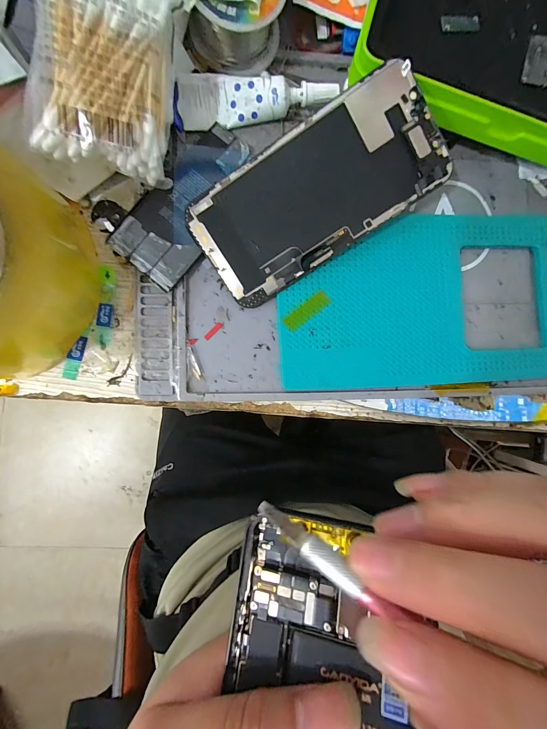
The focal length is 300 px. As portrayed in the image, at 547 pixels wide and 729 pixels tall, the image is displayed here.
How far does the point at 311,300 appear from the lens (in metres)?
0.19

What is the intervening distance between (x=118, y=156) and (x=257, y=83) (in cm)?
9.2

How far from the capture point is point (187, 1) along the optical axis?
0.497ft

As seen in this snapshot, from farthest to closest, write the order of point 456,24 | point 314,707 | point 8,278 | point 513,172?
point 513,172
point 456,24
point 8,278
point 314,707

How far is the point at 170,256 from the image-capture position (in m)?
0.17

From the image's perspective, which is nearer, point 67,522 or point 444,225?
point 444,225

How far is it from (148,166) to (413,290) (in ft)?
0.57

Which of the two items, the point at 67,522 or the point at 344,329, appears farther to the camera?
the point at 67,522

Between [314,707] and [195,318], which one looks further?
[195,318]

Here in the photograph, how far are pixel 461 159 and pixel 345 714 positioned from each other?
29.3cm

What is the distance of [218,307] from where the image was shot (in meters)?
0.18

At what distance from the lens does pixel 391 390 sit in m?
0.19

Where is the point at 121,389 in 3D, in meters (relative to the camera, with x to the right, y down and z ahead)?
(-0.093, 0.015, 0.184)

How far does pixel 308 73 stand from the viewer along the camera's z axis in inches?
7.73

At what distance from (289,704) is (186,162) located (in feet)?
0.83

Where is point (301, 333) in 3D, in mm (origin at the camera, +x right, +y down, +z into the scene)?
(17, -19, 185)

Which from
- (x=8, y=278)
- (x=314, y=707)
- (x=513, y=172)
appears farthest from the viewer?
(x=513, y=172)

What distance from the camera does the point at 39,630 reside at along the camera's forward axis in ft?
2.82

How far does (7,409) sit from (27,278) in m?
0.99

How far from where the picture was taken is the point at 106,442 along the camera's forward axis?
0.89 meters

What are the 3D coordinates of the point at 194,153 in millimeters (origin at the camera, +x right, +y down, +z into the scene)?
(-48, -127, 180)

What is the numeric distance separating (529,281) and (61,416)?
1049 millimetres

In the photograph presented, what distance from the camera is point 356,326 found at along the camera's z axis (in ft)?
0.62
